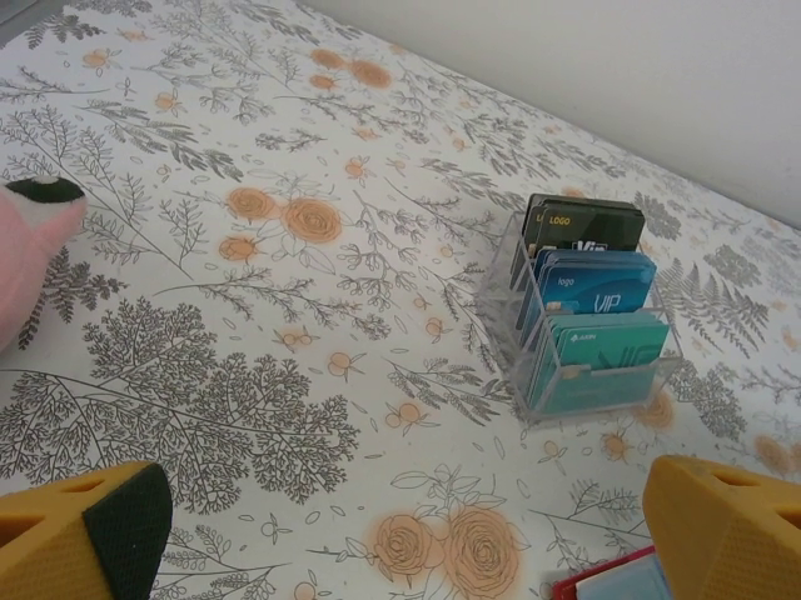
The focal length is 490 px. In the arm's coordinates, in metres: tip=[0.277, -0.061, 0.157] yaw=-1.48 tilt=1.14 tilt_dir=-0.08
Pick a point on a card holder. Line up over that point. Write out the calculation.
Card holder: at (560, 390)
Where the gripper would land: (281, 590)
Offset right in the image ≈ 0.142 m
Offset up in the image ≈ 0.106 m
Image right, in the arm's axes = (cos(yaw), sin(yaw)) = (cos(-1.48), sin(-1.48)) = (0.091, -0.996)
Image up, in the arm's axes = (-sin(yaw), cos(yaw)) = (0.996, 0.091)
Move = offset right × image right + offset up × image up = 0.142 × (0.091, -0.996) + 0.106 × (0.996, 0.091) = (0.118, -0.132) m
New position = tip + move = (0.277, -0.061) + (0.118, -0.132) = (0.395, -0.193) m
Length of the move = √(0.118² + (-0.132)²) = 0.177 m
Lined up to begin with (within 0.02 m)? 0.177 ≥ 0.02, so no
